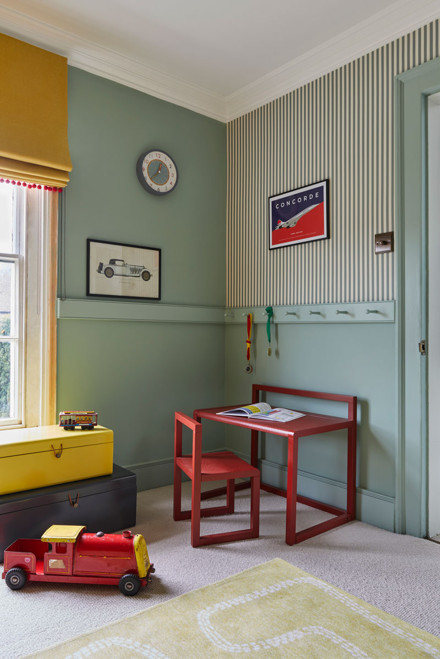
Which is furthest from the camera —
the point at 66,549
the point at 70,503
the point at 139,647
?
the point at 70,503

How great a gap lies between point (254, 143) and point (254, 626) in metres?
2.94

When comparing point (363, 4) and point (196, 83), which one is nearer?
point (363, 4)

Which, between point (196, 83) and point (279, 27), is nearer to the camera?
point (279, 27)

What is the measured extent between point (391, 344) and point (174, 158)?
195 cm

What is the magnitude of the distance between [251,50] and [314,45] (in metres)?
0.38

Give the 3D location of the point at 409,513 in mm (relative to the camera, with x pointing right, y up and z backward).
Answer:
(983, -955, -2363)

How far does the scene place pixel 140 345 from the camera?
9.96 ft

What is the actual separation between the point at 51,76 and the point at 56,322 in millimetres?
1395

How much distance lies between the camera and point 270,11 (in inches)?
97.0

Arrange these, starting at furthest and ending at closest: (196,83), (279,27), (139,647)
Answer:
(196,83) → (279,27) → (139,647)

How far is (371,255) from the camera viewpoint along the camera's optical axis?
255 cm

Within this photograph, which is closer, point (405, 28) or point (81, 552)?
point (81, 552)

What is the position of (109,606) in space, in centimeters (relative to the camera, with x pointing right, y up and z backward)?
(-41, -104, -171)

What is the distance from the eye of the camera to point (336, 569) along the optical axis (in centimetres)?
199

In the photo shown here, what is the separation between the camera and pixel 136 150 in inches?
119

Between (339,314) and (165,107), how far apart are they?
1.86 m

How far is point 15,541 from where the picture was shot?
190cm

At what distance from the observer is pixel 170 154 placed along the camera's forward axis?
10.5 ft

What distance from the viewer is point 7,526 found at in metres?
2.03

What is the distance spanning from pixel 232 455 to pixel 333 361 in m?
0.82

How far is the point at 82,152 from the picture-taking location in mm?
2758

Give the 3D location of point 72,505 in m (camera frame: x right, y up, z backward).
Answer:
(-0.71, -0.85, -2.20)
